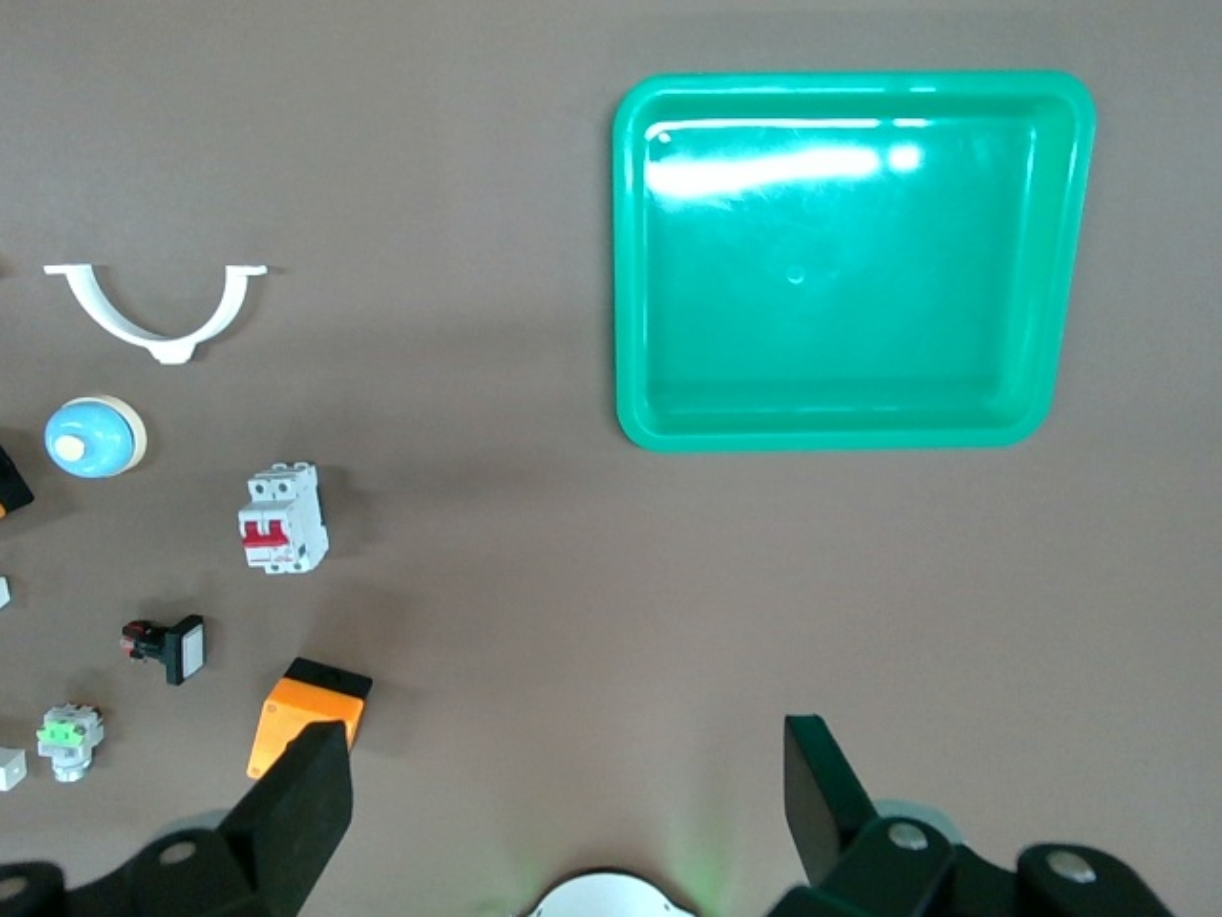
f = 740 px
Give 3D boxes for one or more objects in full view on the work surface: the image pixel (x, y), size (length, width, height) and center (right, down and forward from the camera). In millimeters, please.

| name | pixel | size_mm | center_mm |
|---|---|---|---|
| white curved plastic handle | [81, 277] | [153, 68, 20] | [-333, -108, 550] |
| small white plastic block | [281, 530] | [76, 45, 68] | [-248, 42, 571] |
| blue round button | [98, 436] | [57, 56, 40] | [-394, -17, 566] |
| green plastic tray | [846, 260] | [330, 261, 26] | [169, -138, 543] |

